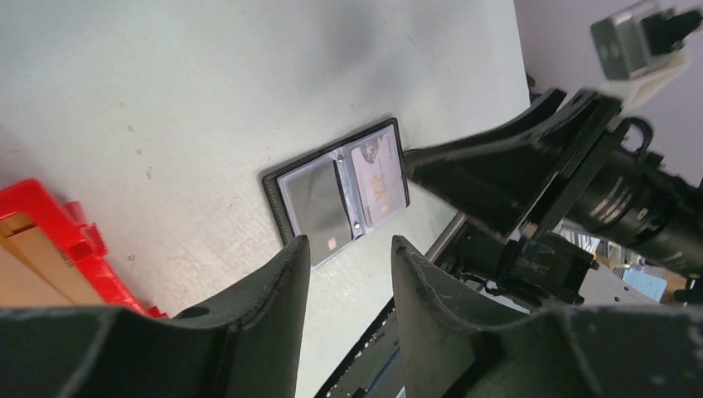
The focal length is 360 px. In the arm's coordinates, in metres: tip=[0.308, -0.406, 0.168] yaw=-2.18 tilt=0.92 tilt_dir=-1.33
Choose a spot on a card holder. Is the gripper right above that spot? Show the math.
Card holder: pixel (337, 191)
Where the gripper would land: (215, 188)
Offset right in the picture ≈ 0.112 m
Offset up in the picture ≈ -0.018 m
Picture right, in the arm's axes = (cos(yaw), sin(yaw)) = (cos(-2.18), sin(-2.18)) = (-0.572, -0.820)
Picture up, in the arm's axes = (-sin(yaw), cos(yaw)) = (0.820, -0.572)
Move = offset right × picture right + offset up × picture up = 0.112 × (-0.572, -0.820) + (-0.018) × (0.820, -0.572) = (-0.079, -0.082) m
New position = tip + move = (0.308, -0.406) + (-0.079, -0.082) = (0.229, -0.488) m
Length of the move = √((-0.079)² + (-0.082)²) = 0.114 m
Lined up (within 0.02 m)? 0.114 ≥ 0.02, so no
